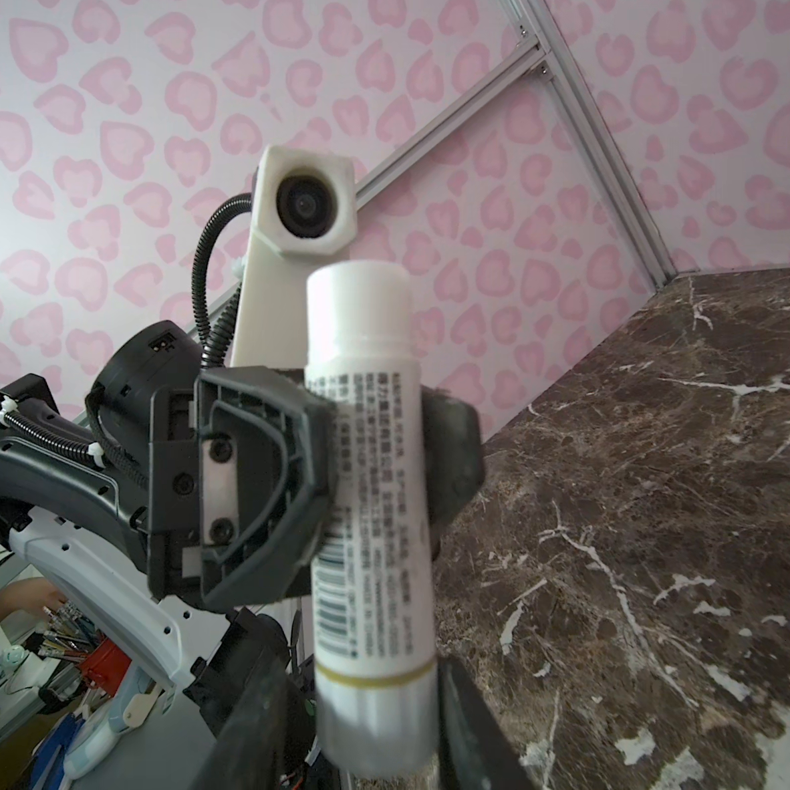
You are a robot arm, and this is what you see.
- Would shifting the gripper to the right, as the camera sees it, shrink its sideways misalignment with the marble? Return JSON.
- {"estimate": "yes"}
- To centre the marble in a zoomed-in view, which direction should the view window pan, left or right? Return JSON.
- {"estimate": "right"}
